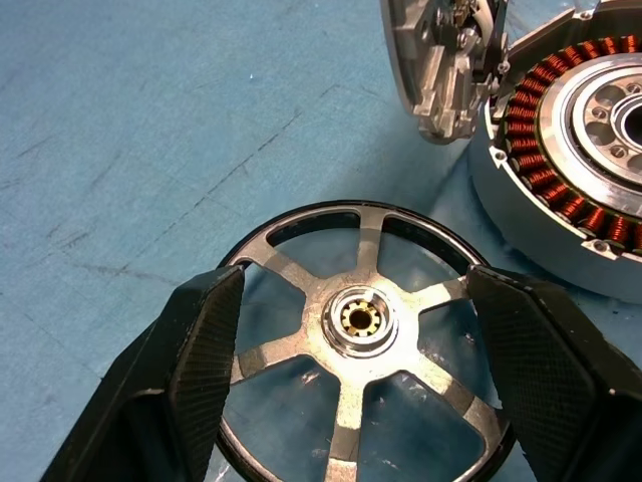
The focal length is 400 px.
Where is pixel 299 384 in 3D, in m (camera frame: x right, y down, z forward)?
(-0.006, 0.043, 0.120)

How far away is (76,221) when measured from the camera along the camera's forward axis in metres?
0.151

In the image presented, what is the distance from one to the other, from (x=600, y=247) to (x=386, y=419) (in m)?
0.073

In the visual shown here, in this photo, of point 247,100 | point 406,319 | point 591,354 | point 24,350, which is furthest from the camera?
point 247,100

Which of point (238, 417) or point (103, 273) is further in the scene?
point (103, 273)

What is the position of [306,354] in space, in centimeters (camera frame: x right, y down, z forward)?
(-0.4, 3.0, 10.7)

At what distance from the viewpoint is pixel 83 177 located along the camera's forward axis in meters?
0.159

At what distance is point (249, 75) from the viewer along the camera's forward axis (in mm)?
174

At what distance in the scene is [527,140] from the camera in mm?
119

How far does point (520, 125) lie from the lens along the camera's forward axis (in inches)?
4.77

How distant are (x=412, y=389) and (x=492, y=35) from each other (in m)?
0.101

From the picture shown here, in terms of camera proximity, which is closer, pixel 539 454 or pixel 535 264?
pixel 539 454

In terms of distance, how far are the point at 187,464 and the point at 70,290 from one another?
0.330ft

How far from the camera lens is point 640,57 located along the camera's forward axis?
0.125 meters

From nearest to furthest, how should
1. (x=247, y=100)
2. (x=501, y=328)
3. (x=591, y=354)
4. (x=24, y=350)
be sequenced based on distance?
(x=591, y=354) → (x=501, y=328) → (x=24, y=350) → (x=247, y=100)

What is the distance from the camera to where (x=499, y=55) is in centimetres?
11.5

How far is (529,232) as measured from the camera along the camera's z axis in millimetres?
112

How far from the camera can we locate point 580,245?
9.9 centimetres

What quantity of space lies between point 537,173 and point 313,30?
0.408 feet

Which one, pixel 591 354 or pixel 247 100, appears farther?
pixel 247 100

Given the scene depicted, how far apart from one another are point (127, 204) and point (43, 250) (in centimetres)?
3.5

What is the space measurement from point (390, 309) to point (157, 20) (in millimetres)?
189

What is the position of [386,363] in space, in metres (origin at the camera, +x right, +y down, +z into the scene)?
(0.018, 0.032, 0.105)
